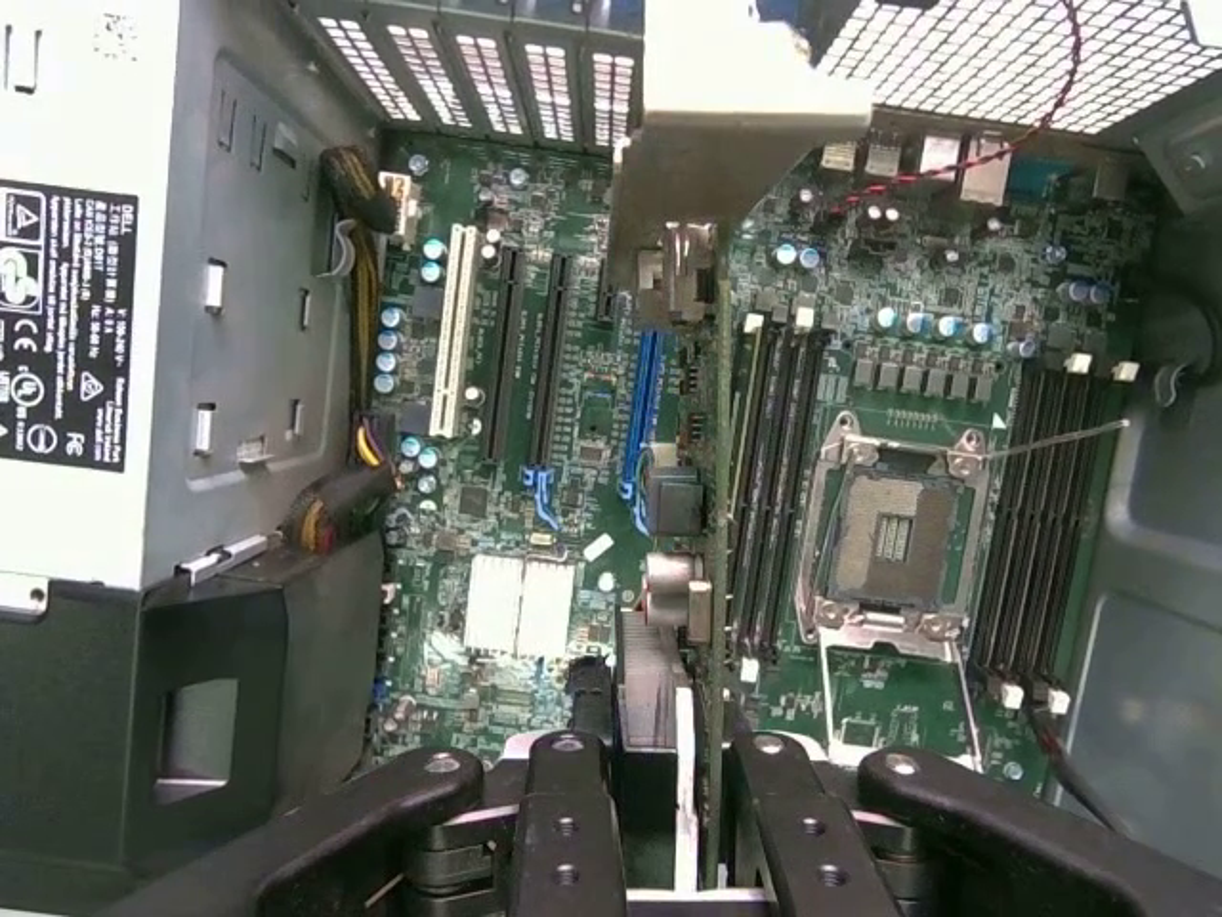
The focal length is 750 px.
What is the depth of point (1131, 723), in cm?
30.0
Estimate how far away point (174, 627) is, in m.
0.19
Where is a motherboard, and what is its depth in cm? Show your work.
Position in the image: (927, 333)
Edges: (400, 438), (1105, 475)
Apparent span = sqrt((1105 - 400)^2 + (475 - 438)^2) = 706 px
Actual span: about 30.7 cm
Distance = focal length * actual span / apparent span = 750 * 30.7 / 706 = 32.6 cm
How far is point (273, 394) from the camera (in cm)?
24.4
